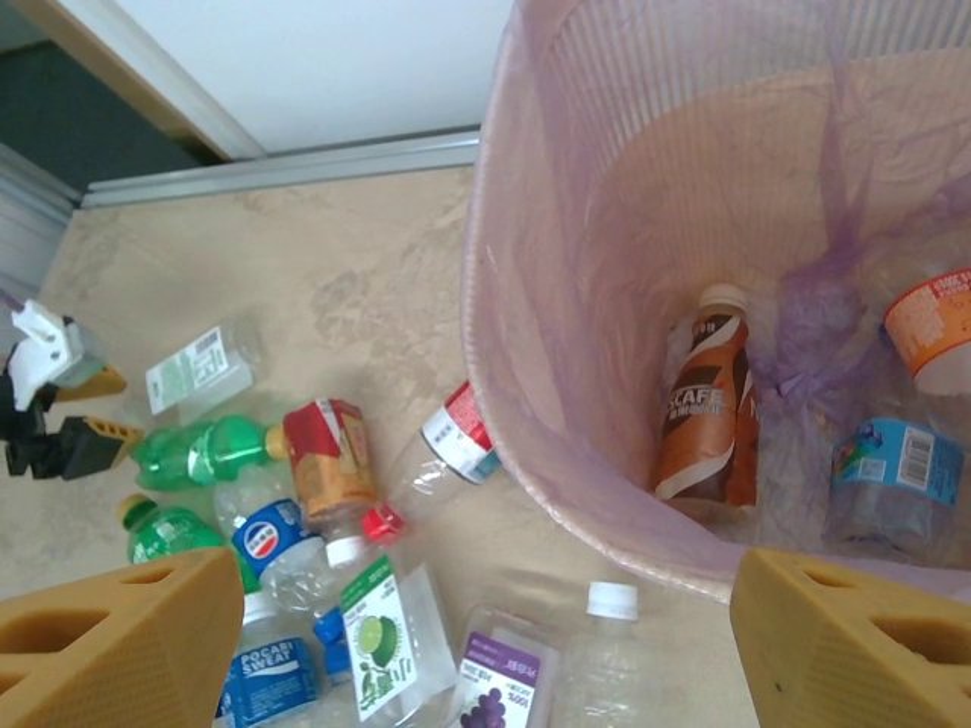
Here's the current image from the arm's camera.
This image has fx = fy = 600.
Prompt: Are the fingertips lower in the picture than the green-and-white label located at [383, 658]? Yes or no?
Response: no

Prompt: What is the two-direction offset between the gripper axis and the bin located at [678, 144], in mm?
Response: right by 102 mm and up by 32 mm

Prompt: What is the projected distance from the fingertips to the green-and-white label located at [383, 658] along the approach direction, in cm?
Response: 18.6 cm

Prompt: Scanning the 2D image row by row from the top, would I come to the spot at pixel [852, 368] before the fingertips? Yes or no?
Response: yes

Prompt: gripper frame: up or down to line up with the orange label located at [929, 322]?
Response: down

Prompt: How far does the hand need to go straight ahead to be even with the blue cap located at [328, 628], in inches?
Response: 9.2 in

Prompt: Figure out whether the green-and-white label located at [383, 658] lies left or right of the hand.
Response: left

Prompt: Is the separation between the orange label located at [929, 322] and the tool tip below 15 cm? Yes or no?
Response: no

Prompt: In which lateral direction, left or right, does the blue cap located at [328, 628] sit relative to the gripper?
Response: left

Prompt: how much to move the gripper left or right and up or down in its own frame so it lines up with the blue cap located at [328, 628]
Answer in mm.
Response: left by 117 mm and down by 303 mm

